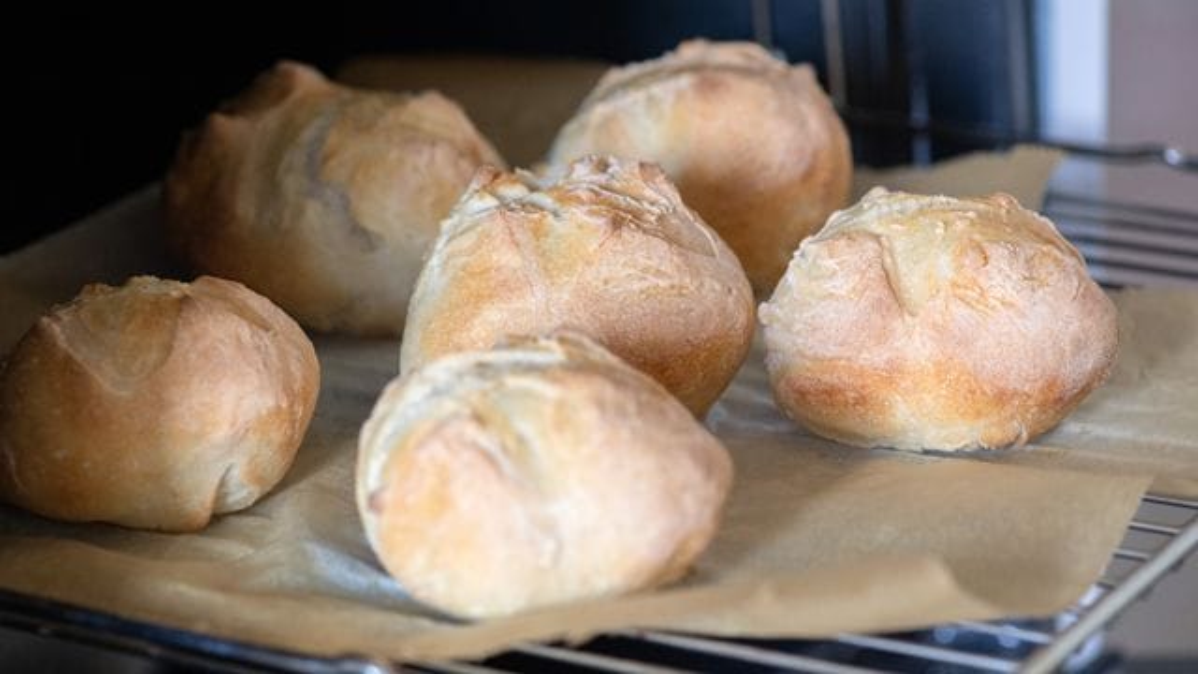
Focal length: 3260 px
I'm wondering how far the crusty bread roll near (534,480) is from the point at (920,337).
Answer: 16.2 centimeters
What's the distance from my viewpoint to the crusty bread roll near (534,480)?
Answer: 81.0 centimeters
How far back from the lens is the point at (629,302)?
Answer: 92.6 centimeters
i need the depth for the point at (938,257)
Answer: 93.5 centimeters
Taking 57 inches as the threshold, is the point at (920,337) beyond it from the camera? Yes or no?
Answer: No
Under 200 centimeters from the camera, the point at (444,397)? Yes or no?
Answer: Yes
